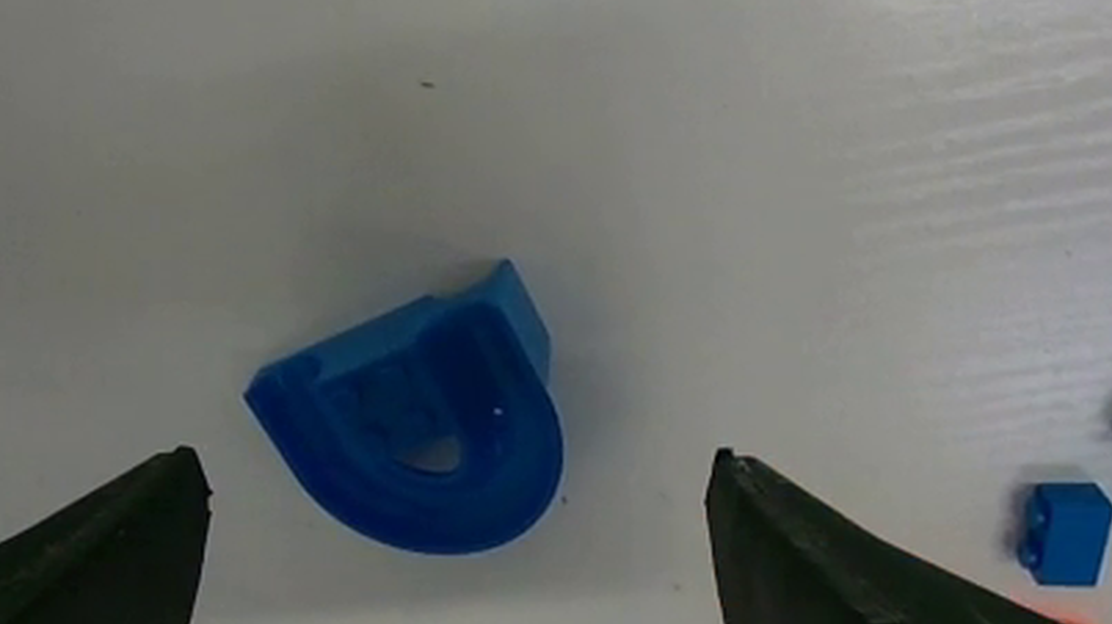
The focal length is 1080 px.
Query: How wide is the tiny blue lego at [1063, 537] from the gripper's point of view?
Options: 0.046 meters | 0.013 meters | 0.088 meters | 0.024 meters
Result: 0.013 meters
